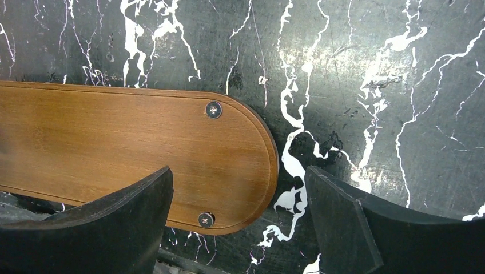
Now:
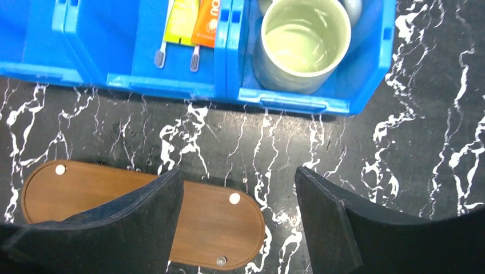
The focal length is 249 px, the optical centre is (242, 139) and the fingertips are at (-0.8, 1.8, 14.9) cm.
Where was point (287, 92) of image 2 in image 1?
out of view
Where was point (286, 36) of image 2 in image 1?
out of view
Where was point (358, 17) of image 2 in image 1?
out of view
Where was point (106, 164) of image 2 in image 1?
[56, 65]
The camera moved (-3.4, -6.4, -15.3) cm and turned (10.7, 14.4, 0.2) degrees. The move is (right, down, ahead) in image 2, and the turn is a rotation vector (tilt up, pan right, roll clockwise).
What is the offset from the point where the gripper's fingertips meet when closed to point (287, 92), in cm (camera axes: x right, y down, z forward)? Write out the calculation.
In image 1: out of view, so can't triangulate
Depth by eye ≈ 28.3 cm
Right of the camera = (x − centre x) × depth / focal length = (287 − 242) × 28.3 / 249 = 5.1 cm
Down from the camera = (y − centre y) × depth / focal length = (92 − 139) × 28.3 / 249 = -5.3 cm
Offset = (right, down, depth) − fingertips = (5.1, -5.3, 28.3) − (-0.8, 1.8, 14.9) = (5.9, -7.1, 13.4) cm
Would the fingertips close on that exact spot? no
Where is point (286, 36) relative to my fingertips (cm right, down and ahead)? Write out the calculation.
In image 1: out of view, so can't triangulate
Depth by eye ≈ 32.4 cm
Right of the camera ≈ 5.7 cm
Down from the camera ≈ -13.6 cm
Offset = (right, down, depth) − fingertips = (5.7, -13.6, 32.4) − (-0.8, 1.8, 14.9) = (6.5, -15.4, 17.5) cm
Would the fingertips close on that exact spot? no
